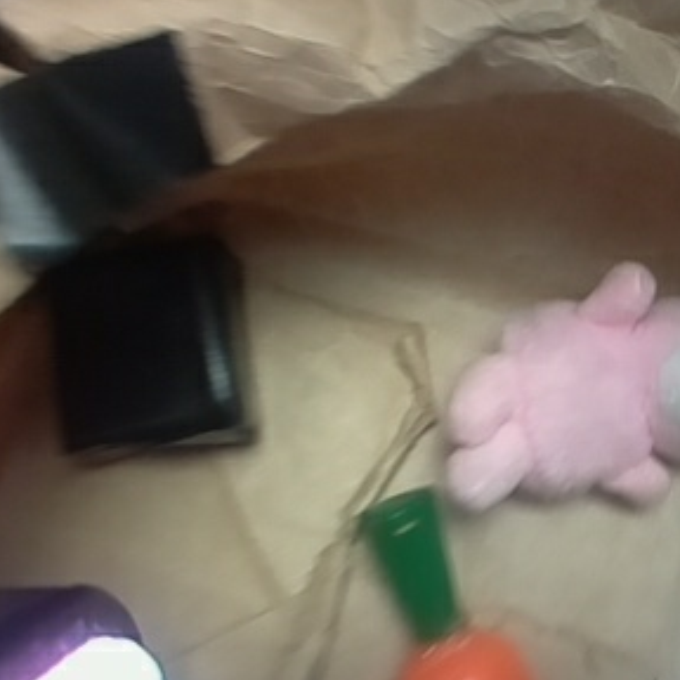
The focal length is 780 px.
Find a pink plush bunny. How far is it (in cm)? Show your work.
Position in the image: (617, 383)
Edges: (653, 276), (659, 498)
Size in the image = sqrt((659 - 653)^2 + (498 - 276)^2) = 222 px
Physical size: about 5.0 cm
Depth = focal length * physical size / size in the image = 780 * 5.0 / 222 = 17.6 cm
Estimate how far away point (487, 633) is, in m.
0.164
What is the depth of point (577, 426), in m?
0.164
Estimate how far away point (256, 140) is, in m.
0.123
